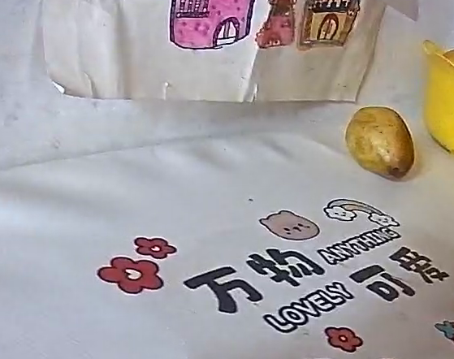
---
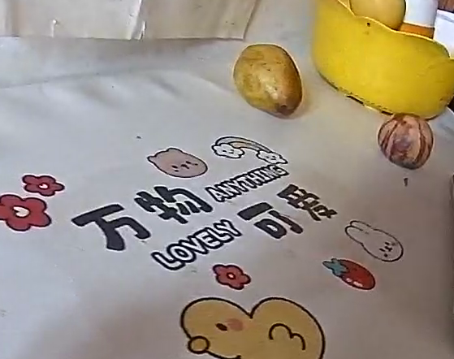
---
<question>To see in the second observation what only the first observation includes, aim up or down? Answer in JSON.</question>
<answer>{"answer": "up"}</answer>
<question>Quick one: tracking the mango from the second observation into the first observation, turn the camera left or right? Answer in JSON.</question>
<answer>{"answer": "right"}</answer>
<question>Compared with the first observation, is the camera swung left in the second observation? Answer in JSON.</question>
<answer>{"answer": "no"}</answer>
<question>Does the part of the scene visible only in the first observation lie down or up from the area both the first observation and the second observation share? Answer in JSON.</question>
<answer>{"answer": "up"}</answer>
